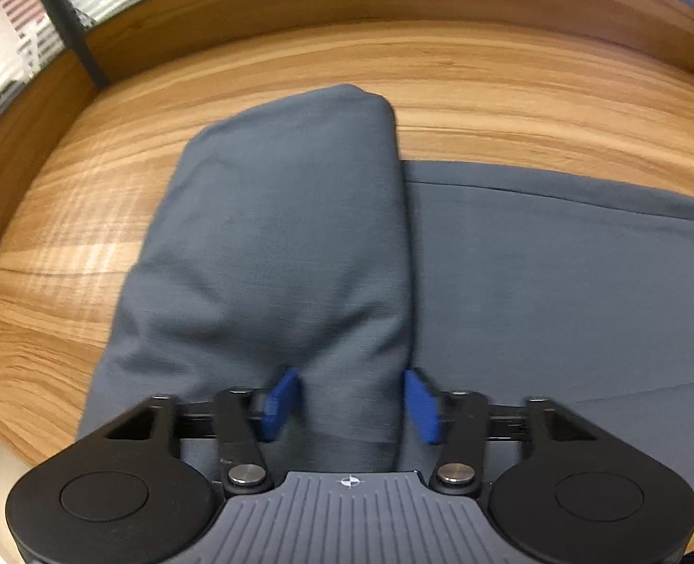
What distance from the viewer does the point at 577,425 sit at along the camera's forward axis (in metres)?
0.073

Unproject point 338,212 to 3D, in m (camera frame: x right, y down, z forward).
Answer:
(-0.004, -0.032, 0.162)

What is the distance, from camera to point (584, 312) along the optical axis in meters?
0.167

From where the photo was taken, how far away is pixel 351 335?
5.89 inches

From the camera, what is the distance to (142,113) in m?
0.355

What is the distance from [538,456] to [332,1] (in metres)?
0.501

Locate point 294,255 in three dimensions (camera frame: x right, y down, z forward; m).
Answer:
(-0.023, -0.012, 0.154)

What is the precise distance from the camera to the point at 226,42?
411 millimetres

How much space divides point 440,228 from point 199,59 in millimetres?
441

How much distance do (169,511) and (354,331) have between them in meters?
0.112

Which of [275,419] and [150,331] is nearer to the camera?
[275,419]

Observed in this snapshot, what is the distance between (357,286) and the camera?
15.3cm

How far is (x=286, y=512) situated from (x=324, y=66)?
0.382m

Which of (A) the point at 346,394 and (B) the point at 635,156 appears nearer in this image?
(A) the point at 346,394

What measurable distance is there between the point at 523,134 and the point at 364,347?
0.219 m

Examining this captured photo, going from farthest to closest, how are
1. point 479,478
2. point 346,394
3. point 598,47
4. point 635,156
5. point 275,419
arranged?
point 598,47
point 635,156
point 346,394
point 275,419
point 479,478

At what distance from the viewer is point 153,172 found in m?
0.286

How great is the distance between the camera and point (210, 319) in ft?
0.474

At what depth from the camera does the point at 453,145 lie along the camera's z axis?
0.242 metres

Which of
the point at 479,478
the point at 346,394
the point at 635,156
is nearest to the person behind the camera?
the point at 479,478

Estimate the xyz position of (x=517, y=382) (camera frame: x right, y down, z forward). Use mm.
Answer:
(83, 49, 153)

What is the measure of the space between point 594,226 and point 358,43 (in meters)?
0.322

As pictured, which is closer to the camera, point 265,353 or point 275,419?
point 275,419
